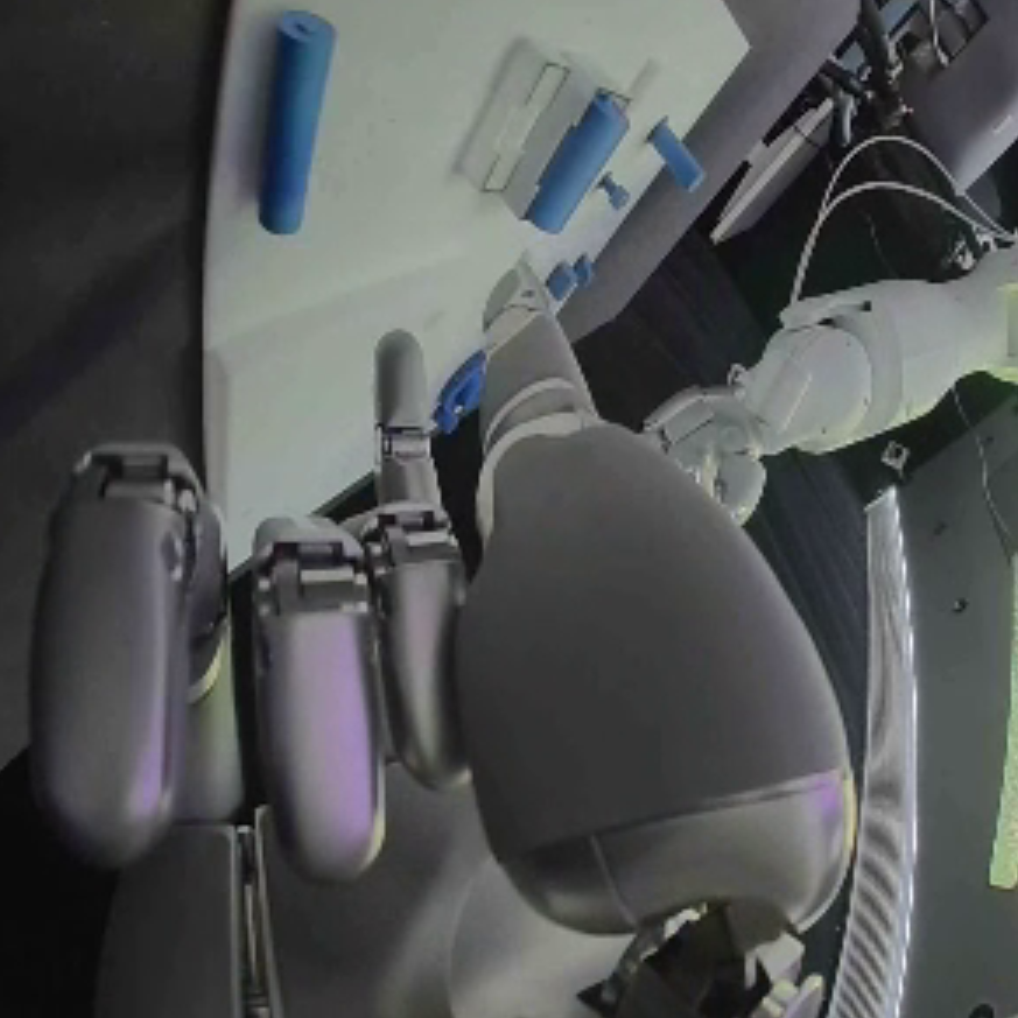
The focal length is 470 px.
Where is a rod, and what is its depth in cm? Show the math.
Location: (292, 117)
Edge pixels: (284, 233), (306, 11)
Apparent size = sqrt((306 - 284)^2 + (233 - 11)^2) = 223 px
True size ≈ 4.9 cm
Distance from the camera = focal length * true size / apparent size = 470 * 4.9 / 223 = 10.3 cm
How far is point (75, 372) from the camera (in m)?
0.112
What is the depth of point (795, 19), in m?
0.309
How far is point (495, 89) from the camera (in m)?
0.162
